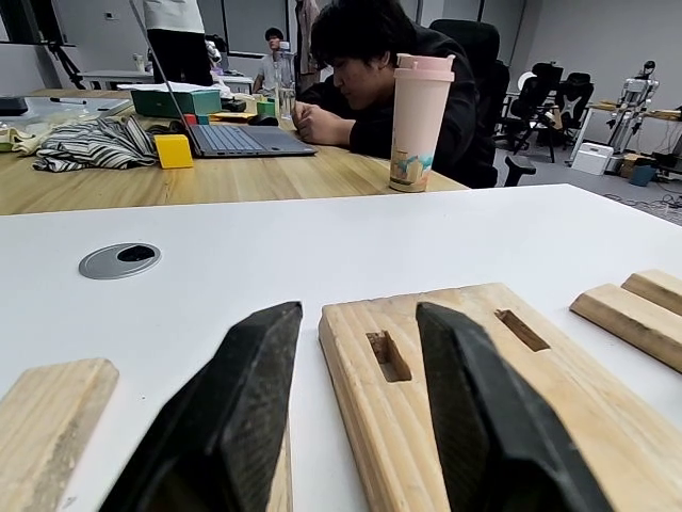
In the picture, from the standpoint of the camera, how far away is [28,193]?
1.277 ft

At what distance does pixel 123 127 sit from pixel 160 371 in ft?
1.90

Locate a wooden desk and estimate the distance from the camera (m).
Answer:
(193, 181), 0.465 m

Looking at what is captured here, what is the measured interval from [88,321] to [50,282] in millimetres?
66

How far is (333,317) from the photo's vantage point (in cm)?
19.1

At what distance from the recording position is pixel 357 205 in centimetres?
41.2

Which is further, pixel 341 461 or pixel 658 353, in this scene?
pixel 658 353

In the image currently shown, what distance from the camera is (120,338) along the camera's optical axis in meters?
0.20

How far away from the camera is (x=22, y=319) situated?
20.7 centimetres

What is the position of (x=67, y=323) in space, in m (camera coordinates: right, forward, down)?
(-0.182, 0.208, 0.028)

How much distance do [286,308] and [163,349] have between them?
148mm

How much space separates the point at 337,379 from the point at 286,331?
0.321ft

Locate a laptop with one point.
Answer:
[240,140]

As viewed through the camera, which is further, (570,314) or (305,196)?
(305,196)

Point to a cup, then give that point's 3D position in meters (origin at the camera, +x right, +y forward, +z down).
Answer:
[421,124], at (0.104, 0.471, -0.226)

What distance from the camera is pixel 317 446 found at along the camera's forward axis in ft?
0.50

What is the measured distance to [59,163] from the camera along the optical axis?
0.47 meters

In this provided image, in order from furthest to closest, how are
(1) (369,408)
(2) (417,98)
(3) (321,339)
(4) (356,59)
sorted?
1. (4) (356,59)
2. (2) (417,98)
3. (3) (321,339)
4. (1) (369,408)

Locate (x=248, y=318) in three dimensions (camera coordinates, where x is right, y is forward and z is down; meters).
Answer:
(-0.025, 0.080, 0.010)

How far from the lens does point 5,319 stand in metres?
0.21
